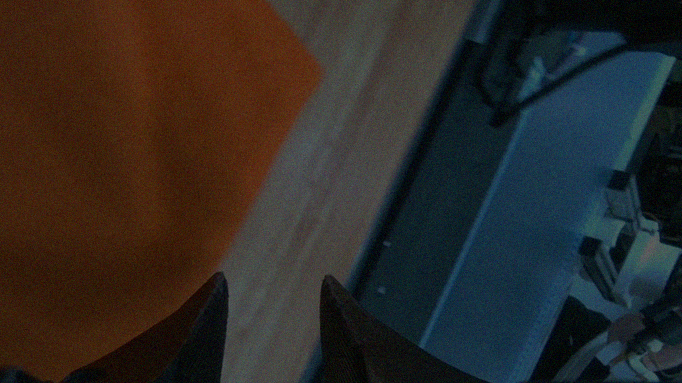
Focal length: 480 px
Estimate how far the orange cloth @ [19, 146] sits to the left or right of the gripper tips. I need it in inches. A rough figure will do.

3 inches left

